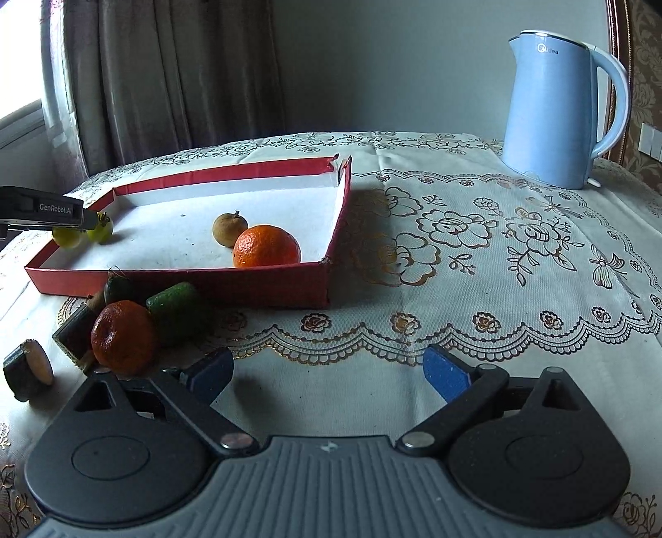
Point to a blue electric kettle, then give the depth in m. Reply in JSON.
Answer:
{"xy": [555, 111], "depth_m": 0.290}

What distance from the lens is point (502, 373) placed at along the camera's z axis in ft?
0.268

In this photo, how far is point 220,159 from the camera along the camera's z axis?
46.0 centimetres

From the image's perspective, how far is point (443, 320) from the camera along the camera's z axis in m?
0.172

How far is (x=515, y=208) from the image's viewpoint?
0.284 metres

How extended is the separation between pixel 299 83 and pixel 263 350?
1.207m

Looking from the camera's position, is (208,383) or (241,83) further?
(241,83)

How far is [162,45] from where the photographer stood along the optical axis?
61.7cm

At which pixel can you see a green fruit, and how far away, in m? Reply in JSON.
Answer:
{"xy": [172, 306], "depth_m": 0.159}

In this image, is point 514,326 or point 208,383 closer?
point 208,383

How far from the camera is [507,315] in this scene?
171mm

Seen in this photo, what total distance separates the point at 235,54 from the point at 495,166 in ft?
3.354

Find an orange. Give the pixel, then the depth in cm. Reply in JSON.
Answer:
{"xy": [267, 247], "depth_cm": 17.7}

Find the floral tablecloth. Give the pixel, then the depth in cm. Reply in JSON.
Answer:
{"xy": [476, 256], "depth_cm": 22.0}

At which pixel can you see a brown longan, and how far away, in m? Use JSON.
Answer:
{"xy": [229, 230], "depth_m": 0.237}

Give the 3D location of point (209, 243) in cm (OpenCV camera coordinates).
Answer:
(-10.4, -2.8, 25.8)

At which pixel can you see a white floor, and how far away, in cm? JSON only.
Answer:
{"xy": [272, 325], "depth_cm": 18.1}

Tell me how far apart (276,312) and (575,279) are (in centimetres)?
23.0

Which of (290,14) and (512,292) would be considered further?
(290,14)

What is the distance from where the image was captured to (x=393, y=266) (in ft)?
0.707

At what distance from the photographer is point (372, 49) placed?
2.811 ft

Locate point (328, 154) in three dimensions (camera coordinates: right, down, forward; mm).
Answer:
(1, -181, 439)

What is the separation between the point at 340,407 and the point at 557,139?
1.414ft
